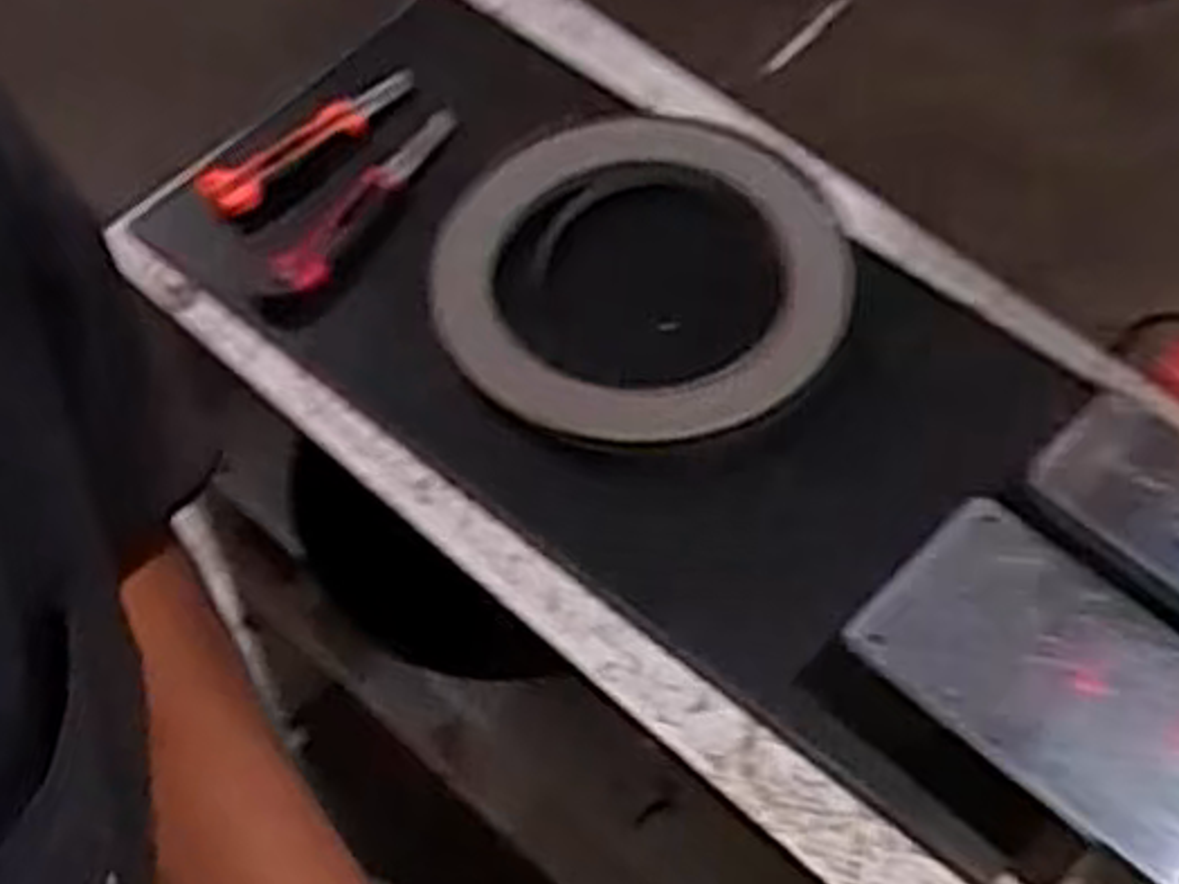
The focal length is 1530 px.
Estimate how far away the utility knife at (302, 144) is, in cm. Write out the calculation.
Edges: (205, 202), (413, 88)
True span parallel to the image plane ~ 17.5 cm
Span in the image = sqrt((413 - 205)**2 + (202 - 88)**2) = 237 px
Depth = focal length * true span / span in the image = 1530 * 17.5 / 237 = 113.0 cm
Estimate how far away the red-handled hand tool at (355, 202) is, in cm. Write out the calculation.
Edges: (268, 300), (456, 121)
True span parallel to the image plane ~ 18.7 cm
Span in the image = sqrt((456 - 268)**2 + (300 - 121)**2) = 260 px
Depth = focal length * true span / span in the image = 1530 * 18.7 / 260 = 110.0 cm
